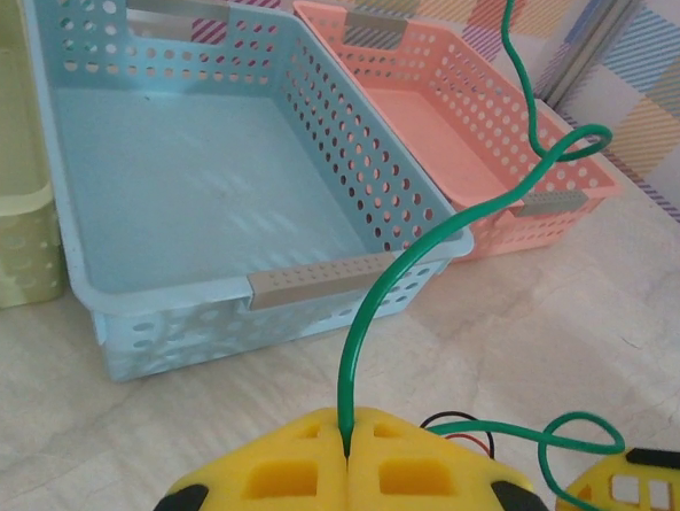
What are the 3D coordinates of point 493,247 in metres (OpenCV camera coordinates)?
(0.131, -0.007, 0.381)

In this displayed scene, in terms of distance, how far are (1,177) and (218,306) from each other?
0.196 metres

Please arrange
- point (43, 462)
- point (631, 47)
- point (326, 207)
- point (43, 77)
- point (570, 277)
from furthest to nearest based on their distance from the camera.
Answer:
point (631, 47) → point (570, 277) → point (326, 207) → point (43, 77) → point (43, 462)

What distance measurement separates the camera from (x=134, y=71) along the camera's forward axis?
38.2cm

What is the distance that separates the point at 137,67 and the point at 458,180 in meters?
0.315

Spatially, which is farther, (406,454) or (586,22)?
(586,22)

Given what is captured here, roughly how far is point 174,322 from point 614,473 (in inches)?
7.34

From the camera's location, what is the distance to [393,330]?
0.310 m

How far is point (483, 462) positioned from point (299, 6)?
1.505 ft

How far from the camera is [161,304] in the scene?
0.562 ft

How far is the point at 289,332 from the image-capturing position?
263mm

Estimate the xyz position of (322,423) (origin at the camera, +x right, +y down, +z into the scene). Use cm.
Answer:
(-0.3, 3.1, 8.3)

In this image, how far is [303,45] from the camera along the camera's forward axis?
401mm

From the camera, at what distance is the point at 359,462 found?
0.224 feet

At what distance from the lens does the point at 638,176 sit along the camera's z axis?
68.4cm

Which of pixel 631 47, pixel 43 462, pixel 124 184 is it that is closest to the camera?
pixel 43 462

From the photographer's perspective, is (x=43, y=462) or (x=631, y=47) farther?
(x=631, y=47)

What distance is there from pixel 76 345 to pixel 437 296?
24.1 cm

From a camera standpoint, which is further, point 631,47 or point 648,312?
point 631,47

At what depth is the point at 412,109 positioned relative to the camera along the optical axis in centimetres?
54.2

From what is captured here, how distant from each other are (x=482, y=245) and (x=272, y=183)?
178 millimetres

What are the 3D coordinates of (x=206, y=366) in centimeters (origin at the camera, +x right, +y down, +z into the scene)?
(-7.4, 6.2, 25.0)

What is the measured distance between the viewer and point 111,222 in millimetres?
291
